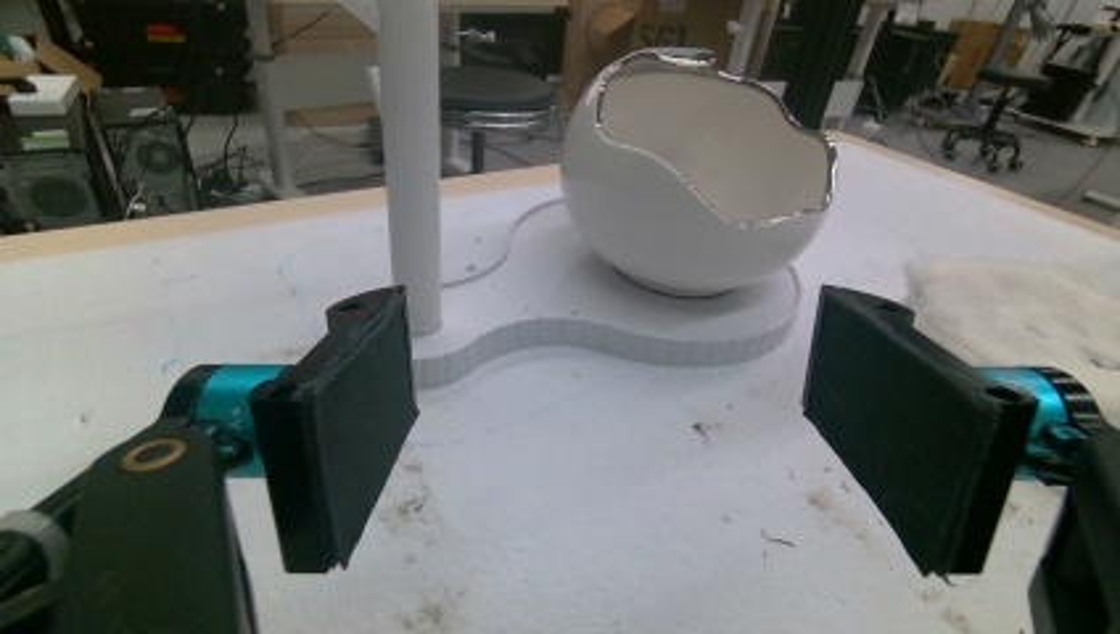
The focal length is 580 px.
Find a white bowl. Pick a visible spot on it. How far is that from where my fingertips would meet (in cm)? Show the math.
Where the fingertips would meet: pixel (609, 355), depth ≈ 11.4 cm
White bowl: pixel (693, 217), depth ≈ 24.4 cm
Ahead = object depth − fingertip depth = 24.4 − 11.4 = 13.0 cm
Right of the fingertips ≈ 4.7 cm
Down from the fingertips ≈ -5.0 cm
Distance = √(ahead² + right² + down²) = √(13.0² + 4.7² + (-5.0)²) = 14.7 cm
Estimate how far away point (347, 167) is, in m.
2.015
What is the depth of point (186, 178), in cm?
138.2
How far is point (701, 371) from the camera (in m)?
0.273
